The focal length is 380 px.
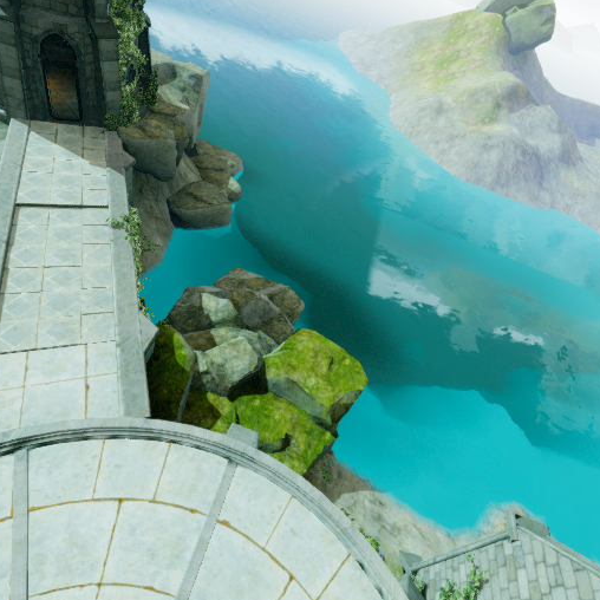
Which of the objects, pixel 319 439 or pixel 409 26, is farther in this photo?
pixel 409 26

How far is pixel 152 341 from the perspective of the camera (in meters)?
11.0

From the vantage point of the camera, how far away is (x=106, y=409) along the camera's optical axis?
9.61m

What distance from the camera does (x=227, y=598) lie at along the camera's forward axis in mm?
7904

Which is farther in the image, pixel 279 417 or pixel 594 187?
pixel 594 187

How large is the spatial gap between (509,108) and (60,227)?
4834 centimetres

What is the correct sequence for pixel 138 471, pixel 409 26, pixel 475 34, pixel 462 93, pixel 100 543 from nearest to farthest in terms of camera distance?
1. pixel 100 543
2. pixel 138 471
3. pixel 462 93
4. pixel 475 34
5. pixel 409 26

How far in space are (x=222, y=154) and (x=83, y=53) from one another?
1235 cm

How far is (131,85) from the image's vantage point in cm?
1776

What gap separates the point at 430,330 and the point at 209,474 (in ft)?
93.9

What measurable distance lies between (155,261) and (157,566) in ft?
47.6

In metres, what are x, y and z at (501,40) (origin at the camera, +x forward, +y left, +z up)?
(50.98, -28.55, 36.84)

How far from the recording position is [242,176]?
38.2 m

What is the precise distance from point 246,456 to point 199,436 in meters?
1.26

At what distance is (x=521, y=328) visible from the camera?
32498mm

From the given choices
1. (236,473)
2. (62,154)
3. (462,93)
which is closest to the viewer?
(236,473)

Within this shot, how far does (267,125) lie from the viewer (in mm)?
49464

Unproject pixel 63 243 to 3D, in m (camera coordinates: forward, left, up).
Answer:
(12.49, 7.82, 1.90)

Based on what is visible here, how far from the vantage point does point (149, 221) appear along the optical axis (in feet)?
65.1

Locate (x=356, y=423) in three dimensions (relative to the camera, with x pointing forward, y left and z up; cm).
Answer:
(1813, -265, -573)

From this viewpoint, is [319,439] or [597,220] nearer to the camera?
[319,439]

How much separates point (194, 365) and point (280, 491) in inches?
199

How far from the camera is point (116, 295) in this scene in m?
11.5
